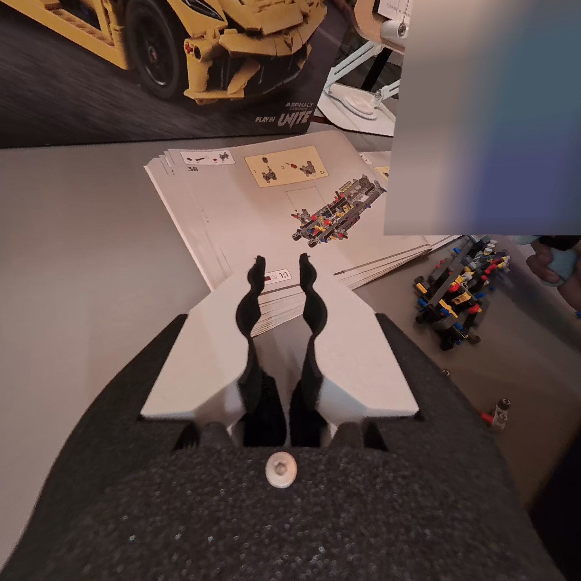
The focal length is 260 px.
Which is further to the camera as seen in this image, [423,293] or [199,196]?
[423,293]

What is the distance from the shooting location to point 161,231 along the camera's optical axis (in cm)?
20.8

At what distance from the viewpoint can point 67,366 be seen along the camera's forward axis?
5.54 inches

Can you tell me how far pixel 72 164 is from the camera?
21.0 cm

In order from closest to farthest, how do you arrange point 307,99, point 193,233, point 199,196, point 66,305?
point 66,305 → point 193,233 → point 199,196 → point 307,99

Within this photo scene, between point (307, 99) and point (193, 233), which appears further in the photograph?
point (307, 99)

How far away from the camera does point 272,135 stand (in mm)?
346

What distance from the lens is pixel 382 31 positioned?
0.334 meters

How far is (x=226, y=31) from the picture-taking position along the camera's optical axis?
223mm

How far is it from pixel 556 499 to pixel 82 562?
0.301 m

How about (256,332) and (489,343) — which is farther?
(489,343)

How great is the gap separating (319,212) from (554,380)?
0.319 meters

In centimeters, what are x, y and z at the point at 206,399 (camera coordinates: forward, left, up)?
(6.6, 2.2, -2.8)

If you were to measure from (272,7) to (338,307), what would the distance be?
293 millimetres

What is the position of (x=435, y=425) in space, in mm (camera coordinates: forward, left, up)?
(62, -34, -32)

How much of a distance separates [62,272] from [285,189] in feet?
0.699

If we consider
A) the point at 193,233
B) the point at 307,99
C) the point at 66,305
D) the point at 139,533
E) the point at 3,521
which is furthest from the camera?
the point at 307,99

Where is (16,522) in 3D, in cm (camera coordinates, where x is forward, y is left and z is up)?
(10.8, 11.6, -9.8)

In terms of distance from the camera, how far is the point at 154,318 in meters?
0.171

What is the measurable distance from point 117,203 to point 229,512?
0.769ft

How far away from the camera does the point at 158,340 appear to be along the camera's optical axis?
3.27 inches

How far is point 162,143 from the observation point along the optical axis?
26.1cm

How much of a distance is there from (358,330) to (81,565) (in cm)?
8.0
